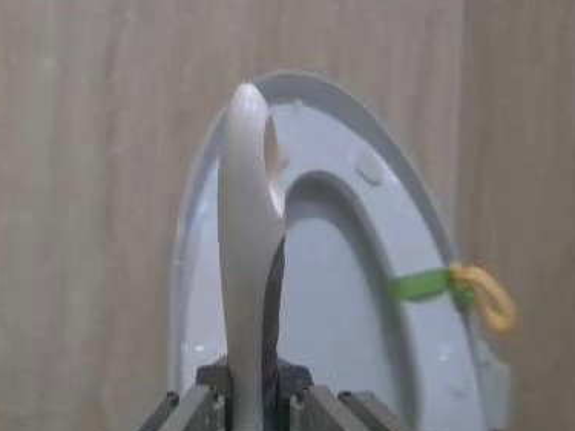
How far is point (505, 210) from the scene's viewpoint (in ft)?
3.035

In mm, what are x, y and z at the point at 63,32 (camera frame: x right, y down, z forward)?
(-323, -196, 684)

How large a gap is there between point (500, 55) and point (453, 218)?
9.80 inches

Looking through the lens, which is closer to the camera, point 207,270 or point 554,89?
point 207,270

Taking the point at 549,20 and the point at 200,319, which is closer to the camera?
the point at 200,319

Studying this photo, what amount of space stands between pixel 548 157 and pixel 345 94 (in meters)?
0.408

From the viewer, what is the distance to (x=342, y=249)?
602 millimetres

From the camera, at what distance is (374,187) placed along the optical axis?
612 millimetres

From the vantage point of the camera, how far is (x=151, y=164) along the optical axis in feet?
2.369

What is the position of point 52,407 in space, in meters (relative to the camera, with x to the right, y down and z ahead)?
(-0.322, 0.197, 0.645)

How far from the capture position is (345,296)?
593mm

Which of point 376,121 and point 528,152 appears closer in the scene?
point 376,121

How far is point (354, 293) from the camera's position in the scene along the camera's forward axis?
1.959ft

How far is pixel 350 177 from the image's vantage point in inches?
23.78

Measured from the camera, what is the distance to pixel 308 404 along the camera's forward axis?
0.161m

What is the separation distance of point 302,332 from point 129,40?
0.419 m

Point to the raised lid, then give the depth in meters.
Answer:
(384, 312), 0.606 meters

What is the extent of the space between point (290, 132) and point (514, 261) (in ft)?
1.697
